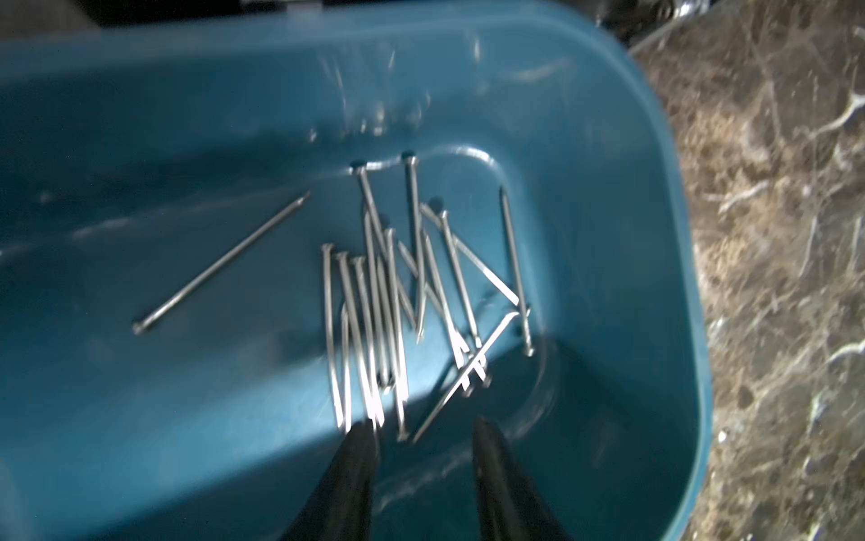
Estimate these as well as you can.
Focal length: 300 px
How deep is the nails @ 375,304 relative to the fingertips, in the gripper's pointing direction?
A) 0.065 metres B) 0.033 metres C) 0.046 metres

C

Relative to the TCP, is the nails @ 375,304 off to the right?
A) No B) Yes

A

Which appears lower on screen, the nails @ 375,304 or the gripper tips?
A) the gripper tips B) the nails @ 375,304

A

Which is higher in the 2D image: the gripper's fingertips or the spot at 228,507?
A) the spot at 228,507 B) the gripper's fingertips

B

